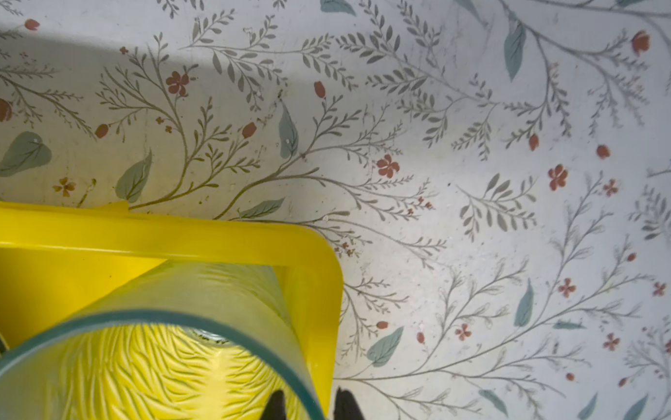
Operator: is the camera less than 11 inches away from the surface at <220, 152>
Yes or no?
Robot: Yes.
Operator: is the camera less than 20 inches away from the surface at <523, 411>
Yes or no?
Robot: Yes.
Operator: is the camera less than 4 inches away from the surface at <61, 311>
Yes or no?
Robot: No.
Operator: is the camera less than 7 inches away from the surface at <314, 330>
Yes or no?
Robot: Yes.
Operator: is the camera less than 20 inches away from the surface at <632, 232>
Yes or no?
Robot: Yes.
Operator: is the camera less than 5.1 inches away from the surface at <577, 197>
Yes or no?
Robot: No.
